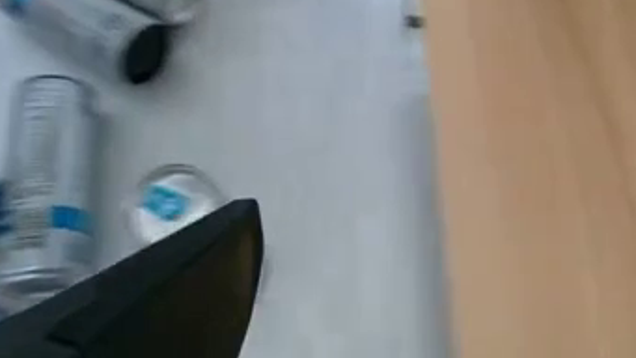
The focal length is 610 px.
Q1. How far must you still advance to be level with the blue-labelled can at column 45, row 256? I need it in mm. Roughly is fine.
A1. 242

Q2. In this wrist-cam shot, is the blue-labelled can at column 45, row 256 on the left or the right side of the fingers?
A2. left

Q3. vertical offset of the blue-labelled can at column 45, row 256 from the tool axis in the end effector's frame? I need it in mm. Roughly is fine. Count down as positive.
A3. +160

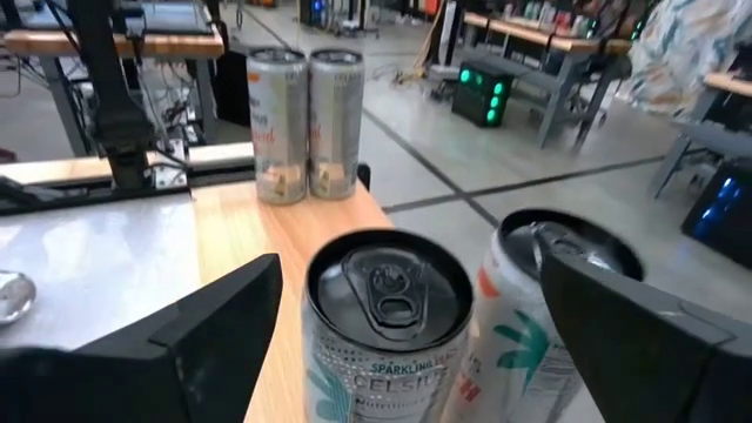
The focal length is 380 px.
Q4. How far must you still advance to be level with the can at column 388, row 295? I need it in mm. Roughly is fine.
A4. 15

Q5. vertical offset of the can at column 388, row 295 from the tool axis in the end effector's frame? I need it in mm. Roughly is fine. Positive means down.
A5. +17

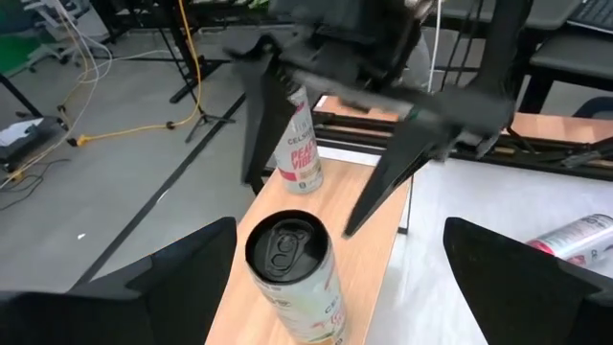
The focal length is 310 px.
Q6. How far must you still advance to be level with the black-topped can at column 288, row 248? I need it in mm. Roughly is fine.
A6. 78

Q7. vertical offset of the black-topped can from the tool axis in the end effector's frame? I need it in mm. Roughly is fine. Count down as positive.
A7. +59

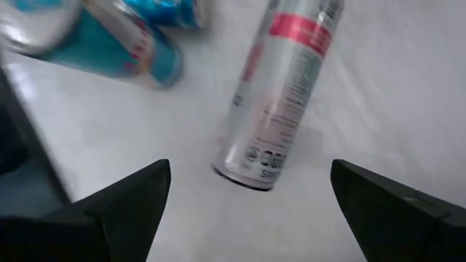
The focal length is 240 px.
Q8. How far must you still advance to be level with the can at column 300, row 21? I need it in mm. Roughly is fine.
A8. 78

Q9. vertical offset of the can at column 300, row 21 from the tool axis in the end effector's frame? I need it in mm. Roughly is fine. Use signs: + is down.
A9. -69

